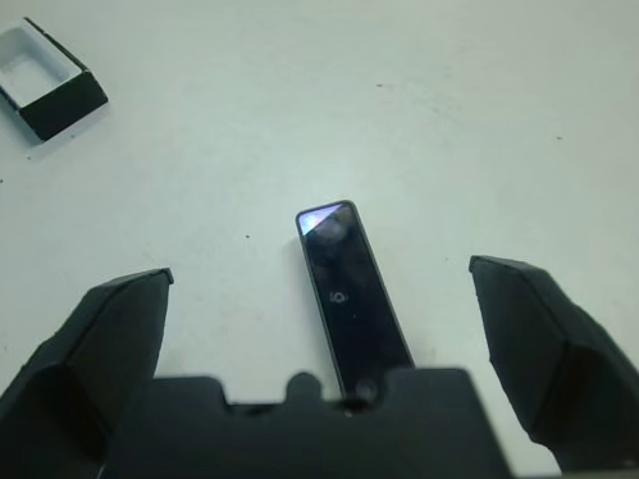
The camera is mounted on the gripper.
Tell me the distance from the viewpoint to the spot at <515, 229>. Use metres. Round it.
0.17 metres
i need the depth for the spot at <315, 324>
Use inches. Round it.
6 inches
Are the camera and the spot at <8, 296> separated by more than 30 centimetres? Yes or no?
No
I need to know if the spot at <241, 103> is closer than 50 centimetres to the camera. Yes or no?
Yes
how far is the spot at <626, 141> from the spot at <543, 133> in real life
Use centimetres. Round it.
4 centimetres
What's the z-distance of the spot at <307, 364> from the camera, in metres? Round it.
0.15 metres
